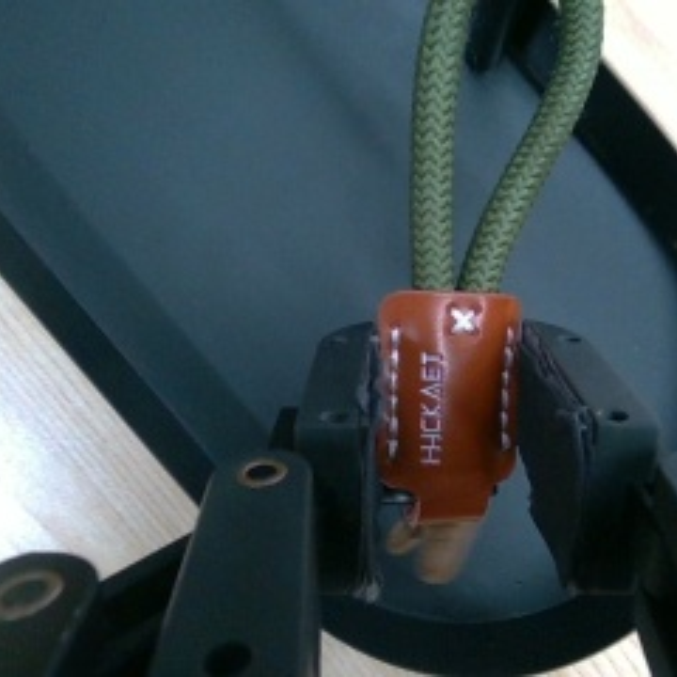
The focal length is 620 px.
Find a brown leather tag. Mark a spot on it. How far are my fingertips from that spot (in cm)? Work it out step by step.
Where the fingertips would meet: at (445, 373), depth ~ 11.2 cm
Brown leather tag: at (449, 331), depth ~ 8.6 cm
Ahead = object depth - fingertip depth = 8.6 - 11.2 = -2.6 cm
Right of the fingertips ~ -0.1 cm
Down from the fingertips ~ -0.7 cm
Straight-line distance = sqrt(ahead**2 + right**2 + down**2) = sqrt((-2.6)**2 + (-0.1)**2 + (-0.7)**2) = 2.7 cm
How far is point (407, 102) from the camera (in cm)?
18.8
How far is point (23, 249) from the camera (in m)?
0.180
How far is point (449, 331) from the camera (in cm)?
8.6
